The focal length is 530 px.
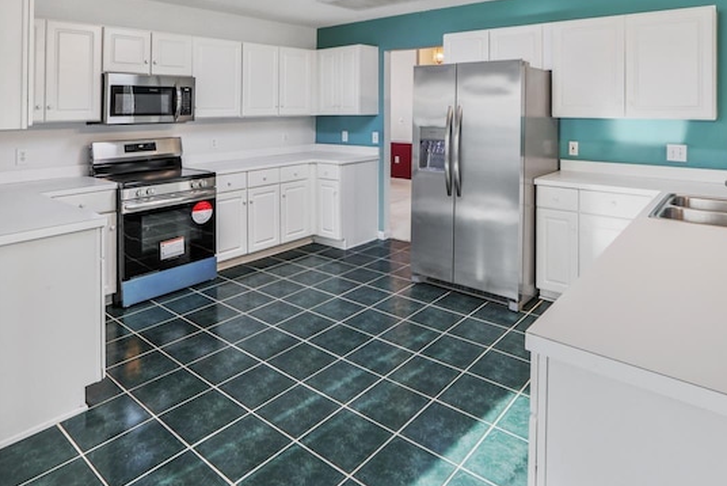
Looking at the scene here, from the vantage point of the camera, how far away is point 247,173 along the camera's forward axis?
478cm

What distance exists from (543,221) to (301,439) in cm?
245

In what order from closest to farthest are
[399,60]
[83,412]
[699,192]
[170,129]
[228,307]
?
[83,412], [699,192], [228,307], [170,129], [399,60]

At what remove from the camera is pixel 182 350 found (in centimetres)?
322

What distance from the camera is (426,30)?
508cm

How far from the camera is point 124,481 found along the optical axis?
2086 millimetres

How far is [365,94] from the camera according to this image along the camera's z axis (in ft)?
18.1

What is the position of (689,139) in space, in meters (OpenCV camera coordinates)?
(2.30, -0.73, 3.64)

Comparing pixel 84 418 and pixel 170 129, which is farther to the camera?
pixel 170 129

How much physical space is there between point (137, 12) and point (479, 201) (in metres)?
3.32

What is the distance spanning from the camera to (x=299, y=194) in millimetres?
5336

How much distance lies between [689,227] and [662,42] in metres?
1.83

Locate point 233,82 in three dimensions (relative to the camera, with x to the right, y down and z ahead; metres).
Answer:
(-1.19, -1.49, 4.85)

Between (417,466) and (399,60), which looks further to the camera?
(399,60)

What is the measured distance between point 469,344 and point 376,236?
2.78 metres

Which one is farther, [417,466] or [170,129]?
[170,129]

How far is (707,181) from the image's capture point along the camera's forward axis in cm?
359

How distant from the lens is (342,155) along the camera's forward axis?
19.0 ft

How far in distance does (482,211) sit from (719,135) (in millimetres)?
1669

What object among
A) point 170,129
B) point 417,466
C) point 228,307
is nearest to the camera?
point 417,466

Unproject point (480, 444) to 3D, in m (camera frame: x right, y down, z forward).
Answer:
(0.51, 0.87, 2.29)

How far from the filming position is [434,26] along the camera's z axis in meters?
5.01

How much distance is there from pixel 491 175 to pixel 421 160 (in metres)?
0.66
